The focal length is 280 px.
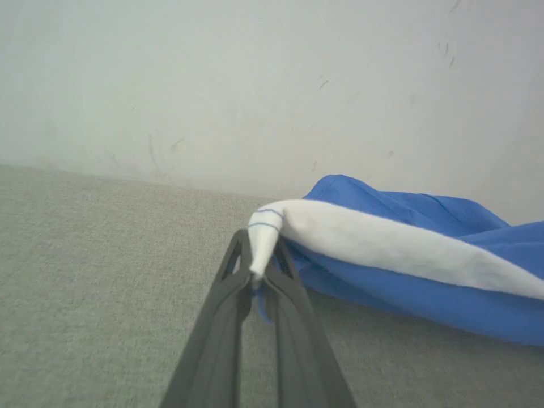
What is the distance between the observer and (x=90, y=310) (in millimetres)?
171

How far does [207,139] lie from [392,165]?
0.310 m

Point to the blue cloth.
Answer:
(441, 288)

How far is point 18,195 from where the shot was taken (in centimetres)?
25.7

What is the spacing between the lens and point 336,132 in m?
0.435

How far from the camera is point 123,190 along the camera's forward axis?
0.990 feet

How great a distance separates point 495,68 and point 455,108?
74 mm

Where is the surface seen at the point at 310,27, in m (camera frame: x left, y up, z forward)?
(-0.049, 0.226, 0.350)

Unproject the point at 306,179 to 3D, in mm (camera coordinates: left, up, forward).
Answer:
(-58, 41, 477)

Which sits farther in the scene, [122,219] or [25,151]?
[25,151]

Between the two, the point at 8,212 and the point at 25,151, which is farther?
the point at 25,151

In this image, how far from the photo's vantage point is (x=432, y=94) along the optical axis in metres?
0.416

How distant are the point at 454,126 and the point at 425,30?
162 mm

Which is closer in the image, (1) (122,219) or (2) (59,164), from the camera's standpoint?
(1) (122,219)

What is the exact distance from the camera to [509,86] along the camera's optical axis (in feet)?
1.377

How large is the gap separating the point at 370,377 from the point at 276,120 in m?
0.341

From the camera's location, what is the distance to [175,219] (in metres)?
0.271

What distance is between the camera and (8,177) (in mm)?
282
